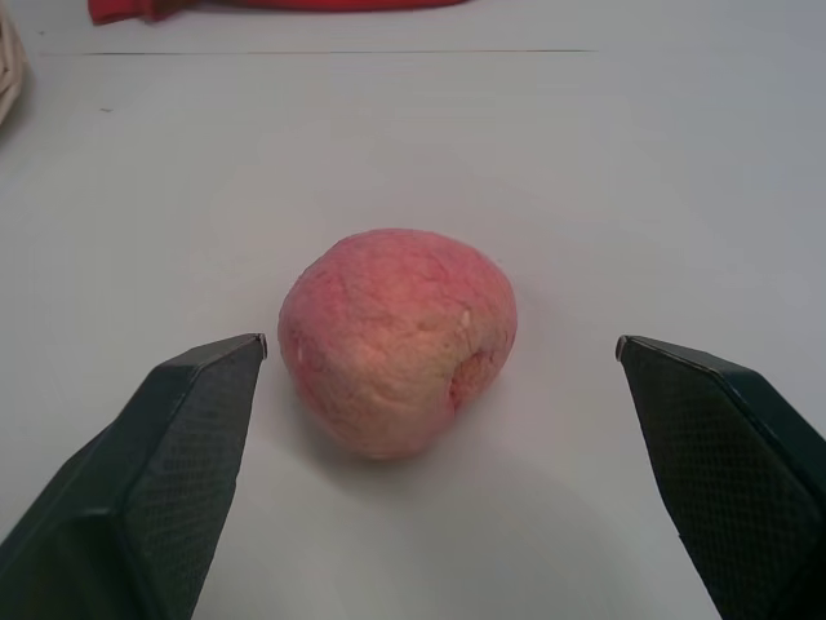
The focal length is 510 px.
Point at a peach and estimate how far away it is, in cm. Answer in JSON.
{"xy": [396, 326], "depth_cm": 11.8}
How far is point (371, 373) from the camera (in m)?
0.12
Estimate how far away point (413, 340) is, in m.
0.12
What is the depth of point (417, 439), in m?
0.13
